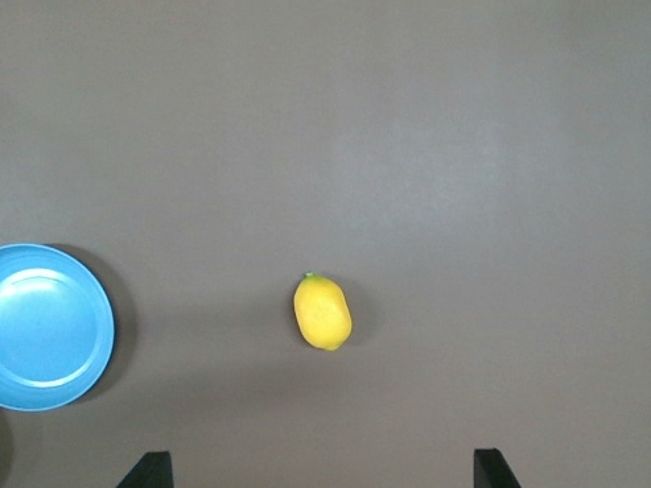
> Find the distance between the blue plate @ (29,329) and the camera. Measure in cm. Format: JSON
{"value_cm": 62.0}
> How far is the lemon @ (322,313) from where the picture was taken (cm)? Format: JSON
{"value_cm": 56.4}
> Can you tell how far the spot at (519,92) is from the camera (cm)? Format: JSON
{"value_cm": 59.9}
> How far is the blue plate @ (29,329) from the spot at (506,198) (cm)? Format: JSON
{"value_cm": 58.8}
> Using depth, how far is the lemon @ (322,313) from the spot at (296,425) (cm)? Format: JSON
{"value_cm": 16.2}
> From where this photo was taken, how far away is the spot at (506,198) (cm)? Format: JSON
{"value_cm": 60.3}
> What's the distance from my viewpoint to the spot at (589,256) (cm)? Format: JSON
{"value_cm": 60.1}
